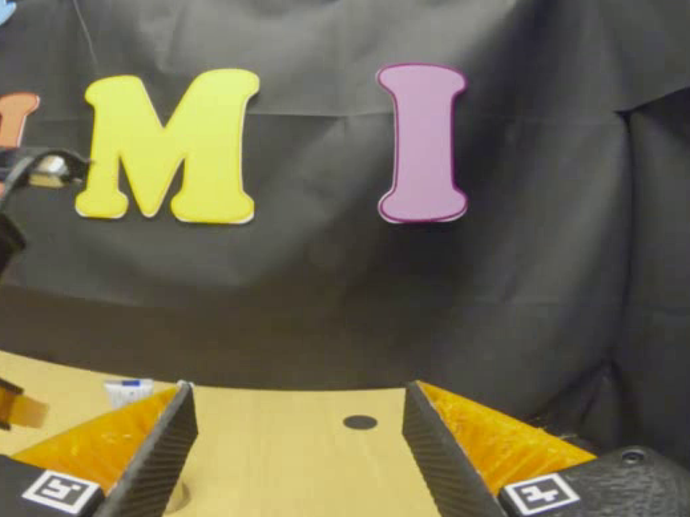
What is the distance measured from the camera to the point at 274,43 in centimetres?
68.7

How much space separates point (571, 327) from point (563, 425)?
0.265 meters

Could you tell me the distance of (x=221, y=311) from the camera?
0.720m

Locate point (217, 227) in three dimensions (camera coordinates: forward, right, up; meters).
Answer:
(0.703, -0.217, 0.056)

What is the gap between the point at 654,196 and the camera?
1.949ft

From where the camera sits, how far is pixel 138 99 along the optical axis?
2.261 feet

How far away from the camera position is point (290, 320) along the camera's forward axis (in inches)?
28.88

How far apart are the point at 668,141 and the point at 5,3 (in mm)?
1573

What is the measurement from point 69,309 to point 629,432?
109.8cm

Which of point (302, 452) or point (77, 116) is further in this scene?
point (77, 116)

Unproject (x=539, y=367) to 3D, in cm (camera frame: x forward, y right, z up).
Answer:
(74.3, 37.4, -24.8)

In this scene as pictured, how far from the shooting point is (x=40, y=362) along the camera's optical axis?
2.341ft

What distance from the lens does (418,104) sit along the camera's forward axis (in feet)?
2.144

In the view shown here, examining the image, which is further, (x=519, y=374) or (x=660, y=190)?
(x=519, y=374)

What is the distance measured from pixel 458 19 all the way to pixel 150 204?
0.694 m

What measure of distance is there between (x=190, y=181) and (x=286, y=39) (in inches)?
13.81

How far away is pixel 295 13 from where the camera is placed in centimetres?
68.8

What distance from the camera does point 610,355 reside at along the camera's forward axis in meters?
0.714

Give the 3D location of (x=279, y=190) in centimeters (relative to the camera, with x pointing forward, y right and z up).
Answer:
(69.3, -10.8, 12.7)

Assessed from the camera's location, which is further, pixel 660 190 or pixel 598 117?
pixel 598 117

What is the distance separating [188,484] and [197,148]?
0.608 m
